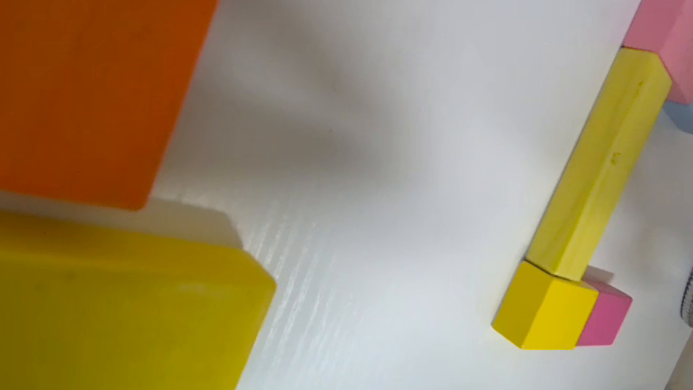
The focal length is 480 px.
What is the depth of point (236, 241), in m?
0.105
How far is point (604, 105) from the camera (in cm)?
19.0
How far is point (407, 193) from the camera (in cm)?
13.7
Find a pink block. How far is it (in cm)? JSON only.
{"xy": [667, 31], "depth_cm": 18.3}
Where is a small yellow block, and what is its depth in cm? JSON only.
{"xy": [547, 305], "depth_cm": 19.2}
